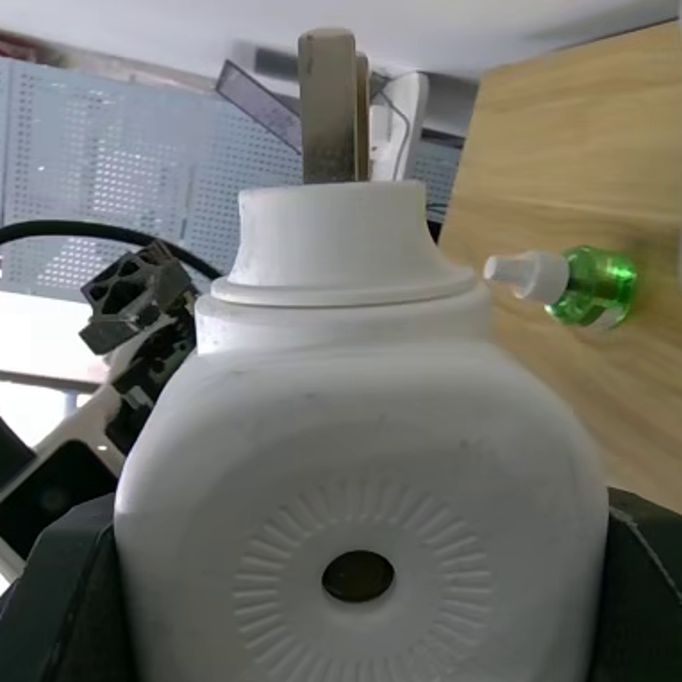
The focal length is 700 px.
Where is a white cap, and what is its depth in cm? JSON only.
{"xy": [540, 275], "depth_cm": 38.7}
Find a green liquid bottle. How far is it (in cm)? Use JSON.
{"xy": [586, 284], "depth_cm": 39.0}
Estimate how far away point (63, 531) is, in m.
0.082
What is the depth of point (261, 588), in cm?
8.0
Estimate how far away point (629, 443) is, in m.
0.381
